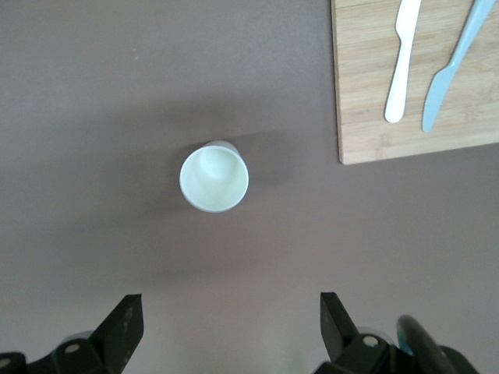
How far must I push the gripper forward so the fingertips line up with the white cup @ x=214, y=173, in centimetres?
Roughly 25.2 cm ahead of the tips.

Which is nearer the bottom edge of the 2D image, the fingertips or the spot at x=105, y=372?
The spot at x=105, y=372 is nearer the bottom of the 2D image than the fingertips.

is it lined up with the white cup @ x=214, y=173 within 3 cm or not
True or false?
False.

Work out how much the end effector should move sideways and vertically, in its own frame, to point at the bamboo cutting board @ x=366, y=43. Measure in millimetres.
Go 149 mm right and 207 mm up.

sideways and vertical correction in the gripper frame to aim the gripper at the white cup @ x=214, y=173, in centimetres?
You'd move 3.7 cm left and 5.1 cm up.

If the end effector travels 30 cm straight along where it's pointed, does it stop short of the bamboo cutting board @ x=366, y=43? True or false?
False.

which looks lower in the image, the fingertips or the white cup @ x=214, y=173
In the image, the fingertips appear lower than the white cup @ x=214, y=173.

